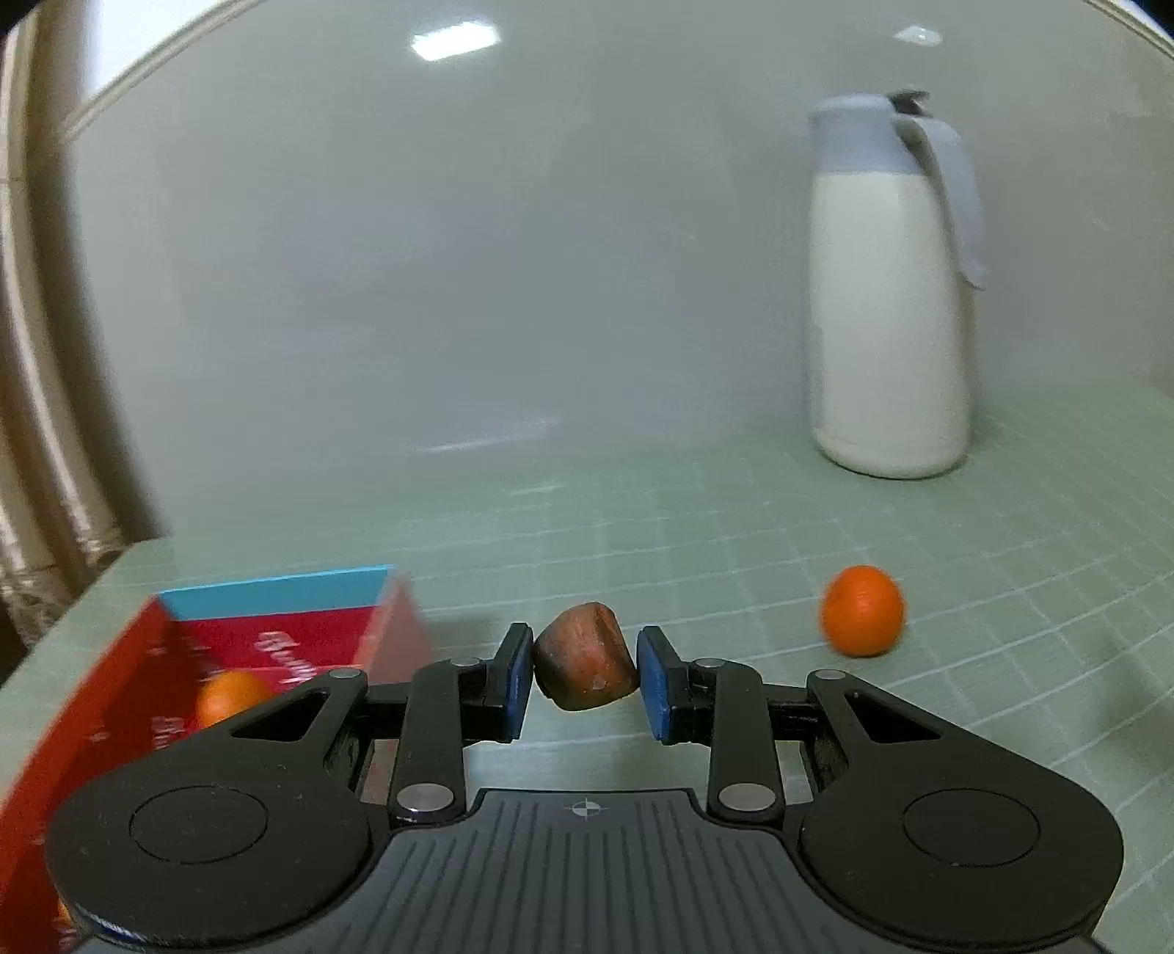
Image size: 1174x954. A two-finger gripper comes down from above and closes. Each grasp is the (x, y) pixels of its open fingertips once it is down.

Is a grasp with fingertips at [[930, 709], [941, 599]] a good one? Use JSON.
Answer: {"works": false, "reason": "misses"}

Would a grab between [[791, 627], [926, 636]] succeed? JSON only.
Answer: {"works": true}

